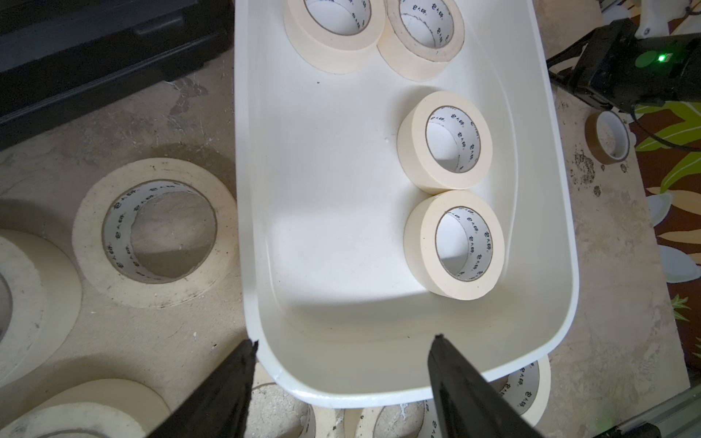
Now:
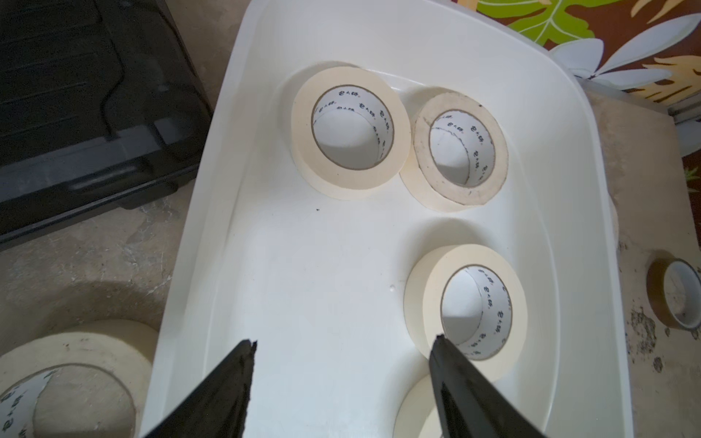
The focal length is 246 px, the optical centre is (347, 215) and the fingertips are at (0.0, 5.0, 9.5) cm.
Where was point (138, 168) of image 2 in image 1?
[184, 20]
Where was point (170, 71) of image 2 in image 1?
out of view
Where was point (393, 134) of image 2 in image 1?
[370, 8]
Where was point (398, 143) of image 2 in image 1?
[375, 15]
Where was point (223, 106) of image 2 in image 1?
out of view
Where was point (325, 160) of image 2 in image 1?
[320, 28]
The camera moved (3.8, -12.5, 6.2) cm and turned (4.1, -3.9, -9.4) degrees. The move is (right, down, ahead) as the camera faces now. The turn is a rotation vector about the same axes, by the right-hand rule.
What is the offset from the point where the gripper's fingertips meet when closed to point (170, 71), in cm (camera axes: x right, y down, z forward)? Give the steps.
Match in image 1: out of view, so can't triangulate
Depth ≈ 16.0 cm
Right of the camera ≈ -11.5 cm
Down from the camera ≈ -8.8 cm
From the fingertips = (right, down, depth) - fingertips = (-11.5, -8.8, 16.0) - (0.0, 5.0, 9.5) = (-11.5, -13.8, 6.5) cm
Is that point where the fingertips would close? no
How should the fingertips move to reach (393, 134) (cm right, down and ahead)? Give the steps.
Match in image 1: (370, 8)
Lens distortion: small, but non-square pixels can throw off triangulation
Depth ≈ 23.8 cm
Right of the camera ≈ 4.4 cm
Down from the camera ≈ -7.3 cm
From the fingertips = (right, down, depth) - fingertips = (4.4, -7.3, 23.8) - (0.0, 5.0, 9.5) = (4.4, -12.3, 14.3) cm
Is that point where the fingertips would close? no
